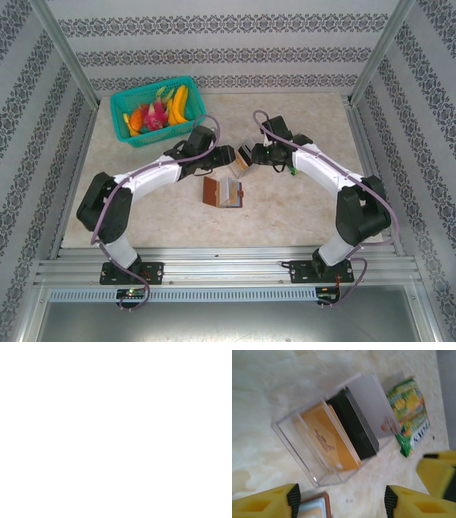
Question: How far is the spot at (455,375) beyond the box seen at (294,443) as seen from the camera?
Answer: ~35.9 cm

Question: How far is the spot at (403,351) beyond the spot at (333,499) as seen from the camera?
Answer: ~17.1 cm

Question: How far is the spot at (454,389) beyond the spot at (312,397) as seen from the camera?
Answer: ~33.6 cm

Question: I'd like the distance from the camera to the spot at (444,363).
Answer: ~58.3 cm

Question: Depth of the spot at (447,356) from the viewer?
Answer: ~57.7 cm

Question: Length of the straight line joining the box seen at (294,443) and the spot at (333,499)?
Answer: ~10.3 cm

